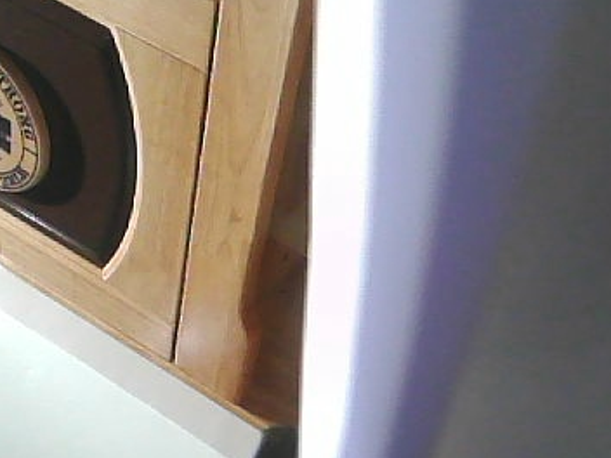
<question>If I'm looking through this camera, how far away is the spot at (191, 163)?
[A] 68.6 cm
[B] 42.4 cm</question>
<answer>[A]</answer>
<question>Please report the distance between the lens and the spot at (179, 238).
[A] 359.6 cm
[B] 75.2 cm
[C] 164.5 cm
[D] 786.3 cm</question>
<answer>[B]</answer>
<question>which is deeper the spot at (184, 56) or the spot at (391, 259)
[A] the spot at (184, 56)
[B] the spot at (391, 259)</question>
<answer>[A]</answer>
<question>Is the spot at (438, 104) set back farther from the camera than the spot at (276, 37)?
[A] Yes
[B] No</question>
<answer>[B]</answer>
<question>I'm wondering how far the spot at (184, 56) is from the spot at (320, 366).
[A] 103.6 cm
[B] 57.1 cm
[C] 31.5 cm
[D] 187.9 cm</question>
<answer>[B]</answer>
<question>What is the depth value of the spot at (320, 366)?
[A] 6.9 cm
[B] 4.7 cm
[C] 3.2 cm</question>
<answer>[A]</answer>
